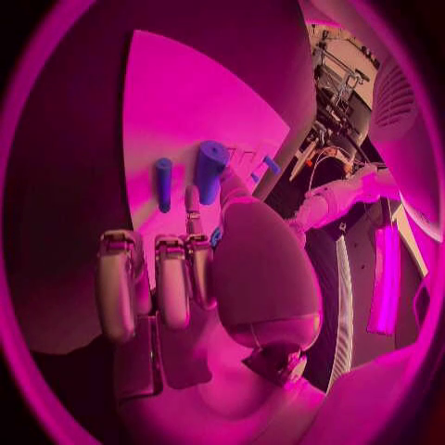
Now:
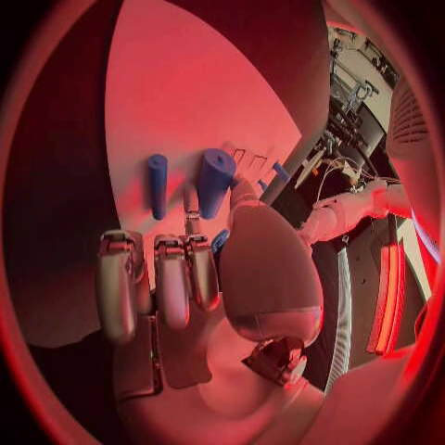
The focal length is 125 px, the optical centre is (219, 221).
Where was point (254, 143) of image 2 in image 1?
[244, 141]
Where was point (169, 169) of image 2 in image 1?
[172, 169]
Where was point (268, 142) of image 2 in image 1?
[257, 139]
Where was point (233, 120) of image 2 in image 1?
[224, 124]
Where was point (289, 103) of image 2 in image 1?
[274, 102]
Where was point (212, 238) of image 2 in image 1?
[212, 231]
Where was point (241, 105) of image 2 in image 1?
[230, 110]
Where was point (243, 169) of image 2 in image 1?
[234, 165]
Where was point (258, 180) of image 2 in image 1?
[250, 173]
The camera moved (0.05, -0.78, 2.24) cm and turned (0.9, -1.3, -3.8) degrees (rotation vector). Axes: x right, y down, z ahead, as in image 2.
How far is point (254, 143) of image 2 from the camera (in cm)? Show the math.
Match in image 1: (244, 141)
Lens distortion: too large to triangulate
Depth ≈ 15.6 cm
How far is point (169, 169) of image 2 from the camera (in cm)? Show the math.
Match in image 1: (172, 169)
Lens distortion: too large to triangulate
Depth ≈ 10.1 cm
